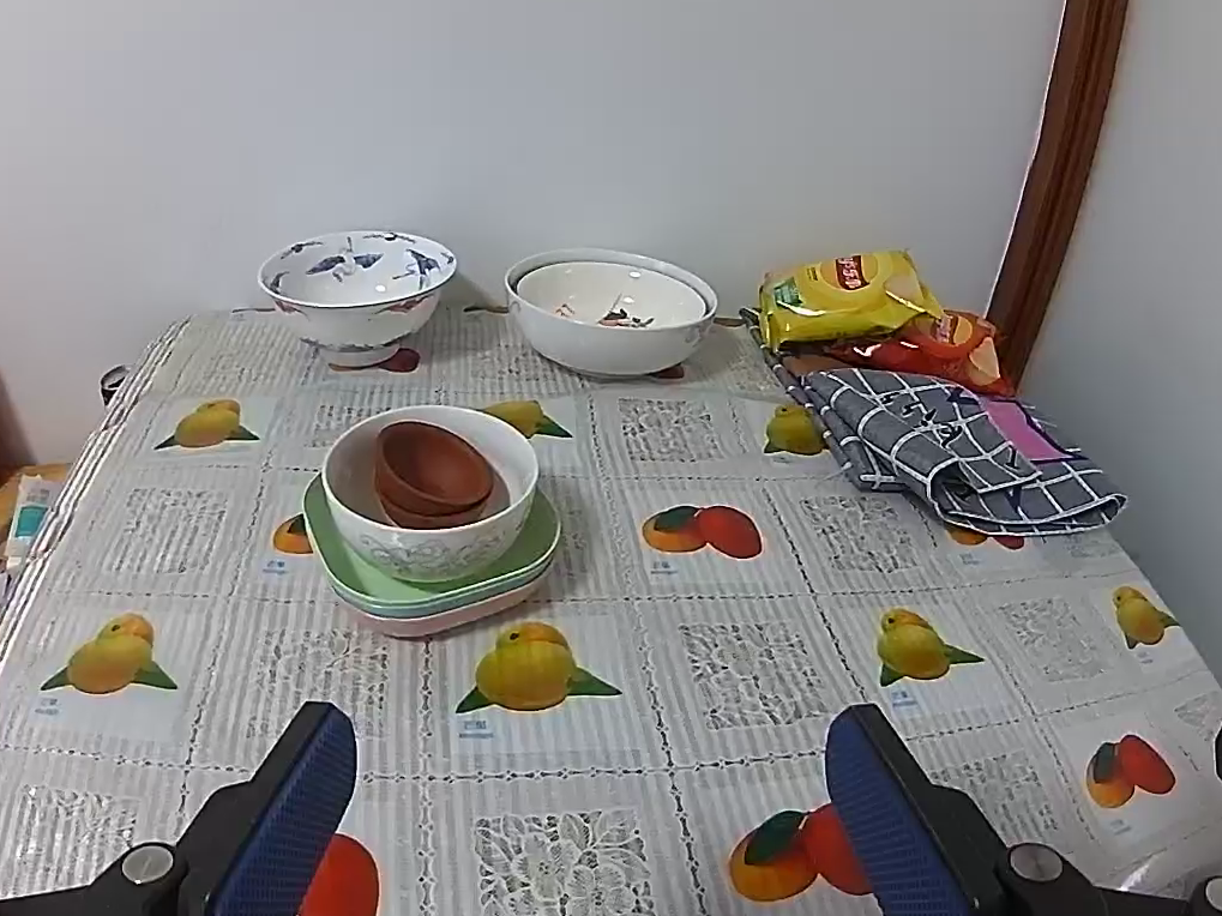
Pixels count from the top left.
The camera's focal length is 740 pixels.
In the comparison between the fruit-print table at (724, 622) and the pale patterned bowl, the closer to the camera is the pale patterned bowl.
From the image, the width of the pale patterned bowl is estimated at 11.7 cm.
